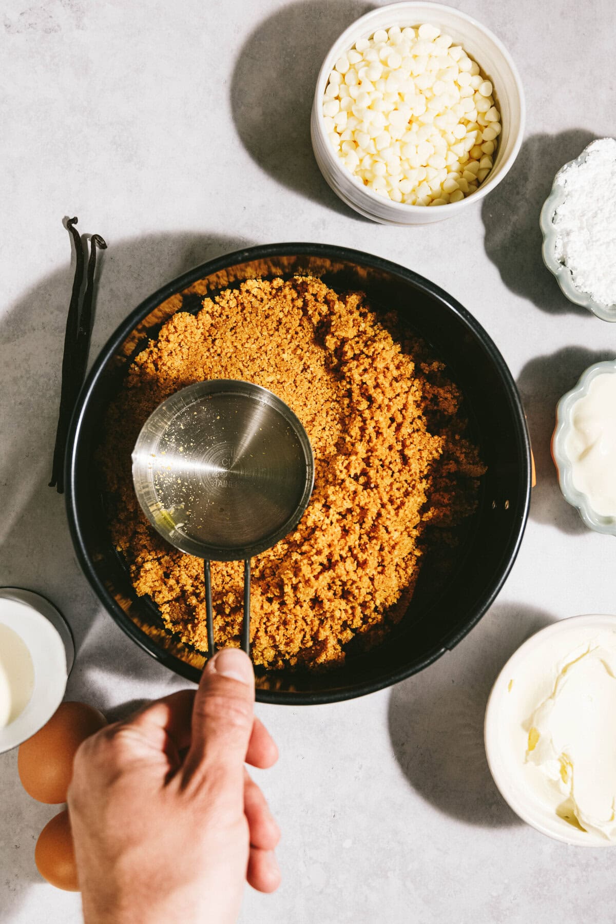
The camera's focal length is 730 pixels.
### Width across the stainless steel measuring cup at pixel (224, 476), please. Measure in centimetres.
7.7 cm

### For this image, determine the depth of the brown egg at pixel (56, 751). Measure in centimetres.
32.8 cm

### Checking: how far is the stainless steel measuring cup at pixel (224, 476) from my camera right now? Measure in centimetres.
31.8 cm

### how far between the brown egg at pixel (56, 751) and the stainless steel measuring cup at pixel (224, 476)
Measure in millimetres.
147 mm

